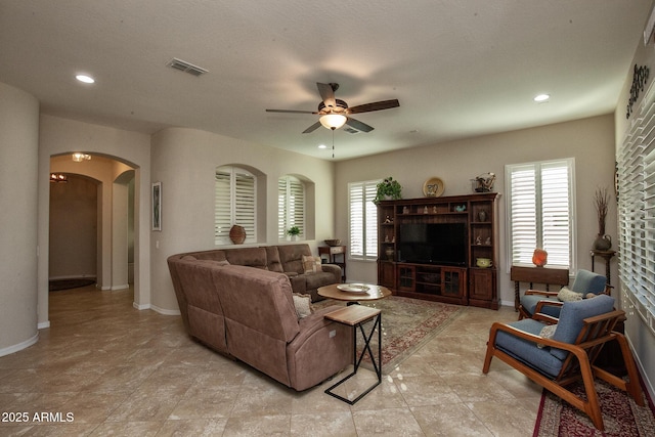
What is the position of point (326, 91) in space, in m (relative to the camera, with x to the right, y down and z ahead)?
(-0.01, -1.25, 3.07)

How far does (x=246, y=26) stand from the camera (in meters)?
2.46

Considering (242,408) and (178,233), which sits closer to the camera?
(242,408)

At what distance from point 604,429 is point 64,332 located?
5740 mm

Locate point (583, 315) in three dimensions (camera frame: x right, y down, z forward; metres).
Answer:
(1.89, 0.72, 2.30)

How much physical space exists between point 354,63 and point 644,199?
2.71 metres

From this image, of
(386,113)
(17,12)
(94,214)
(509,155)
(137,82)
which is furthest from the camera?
(94,214)

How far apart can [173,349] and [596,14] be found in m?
5.02

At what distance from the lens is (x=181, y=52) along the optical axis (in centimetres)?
283

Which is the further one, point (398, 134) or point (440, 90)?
point (398, 134)

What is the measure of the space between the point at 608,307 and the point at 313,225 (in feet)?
17.9

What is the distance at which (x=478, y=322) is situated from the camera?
14.5ft

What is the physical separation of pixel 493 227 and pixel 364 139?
2.69 m

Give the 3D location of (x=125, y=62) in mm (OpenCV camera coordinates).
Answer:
(-1958, -1507, 3014)

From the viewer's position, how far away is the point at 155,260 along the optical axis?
5.21 meters

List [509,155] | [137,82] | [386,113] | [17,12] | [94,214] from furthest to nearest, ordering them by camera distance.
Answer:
1. [94,214]
2. [509,155]
3. [386,113]
4. [137,82]
5. [17,12]

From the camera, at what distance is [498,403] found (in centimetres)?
247

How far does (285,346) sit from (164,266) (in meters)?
3.46

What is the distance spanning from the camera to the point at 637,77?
2799mm

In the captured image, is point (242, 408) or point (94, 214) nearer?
point (242, 408)

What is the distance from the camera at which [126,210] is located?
704cm

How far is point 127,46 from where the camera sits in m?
2.73

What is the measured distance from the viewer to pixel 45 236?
4344 millimetres
